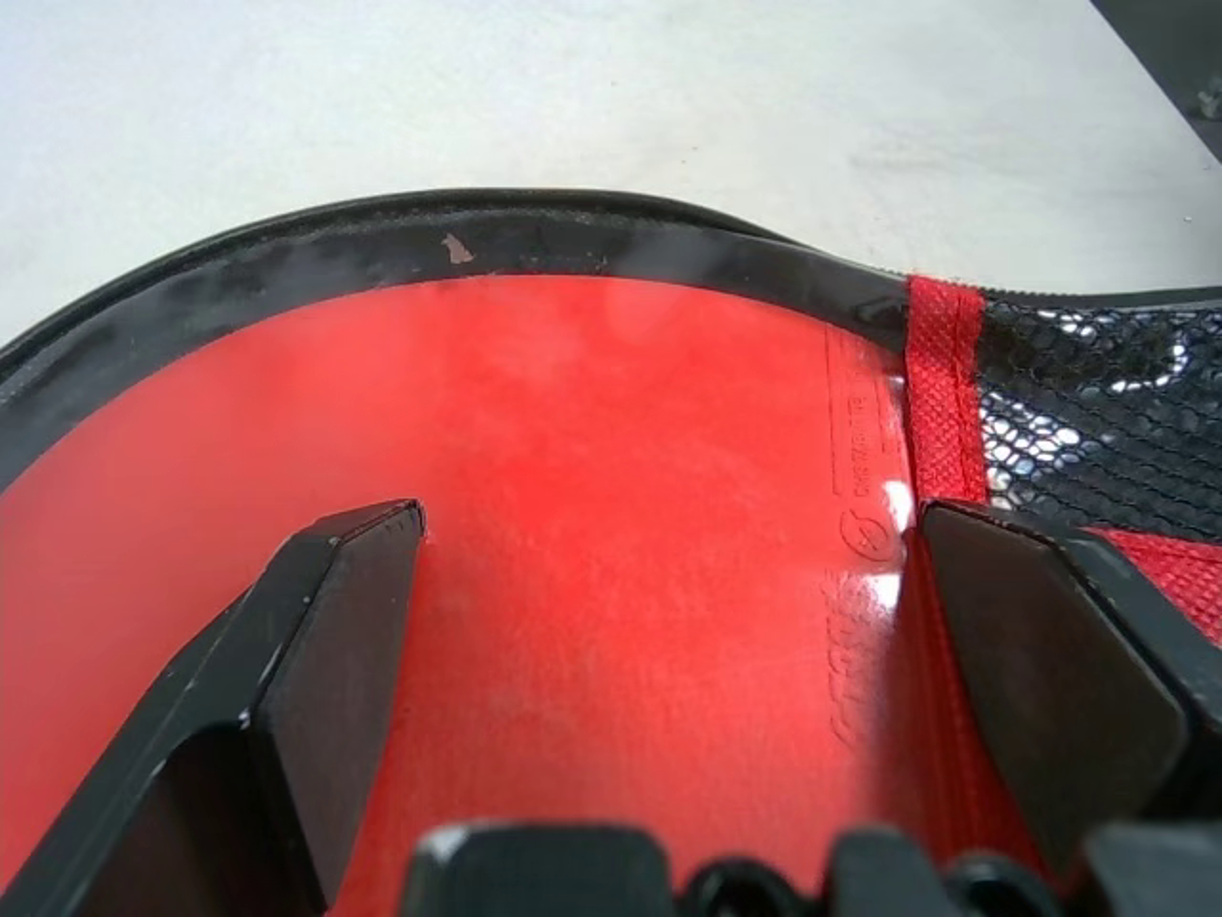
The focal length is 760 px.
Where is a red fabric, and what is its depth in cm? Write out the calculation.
Location: (944, 310)
Opposite edges: (910, 390), (975, 389)
Span in pixels = √((975 − 910)² + (390 − 389)²) = 65 px
Actual span ≈ 1.0 cm
Distance = focal length × actual span ÷ span in pixels = 760 × 1.0 ÷ 65 = 11.7 cm
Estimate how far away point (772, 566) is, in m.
0.106
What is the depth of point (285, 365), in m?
0.127
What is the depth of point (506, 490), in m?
0.114
